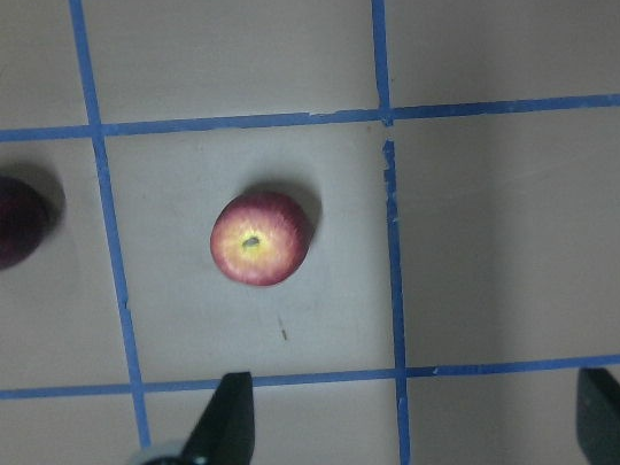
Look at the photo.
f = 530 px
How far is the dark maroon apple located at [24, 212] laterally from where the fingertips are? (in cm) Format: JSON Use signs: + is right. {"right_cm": -28.7}
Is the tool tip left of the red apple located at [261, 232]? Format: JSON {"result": false}
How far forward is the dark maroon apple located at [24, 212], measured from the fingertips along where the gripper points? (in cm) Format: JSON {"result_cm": 25.9}
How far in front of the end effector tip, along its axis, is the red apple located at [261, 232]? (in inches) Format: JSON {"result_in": 9.5}
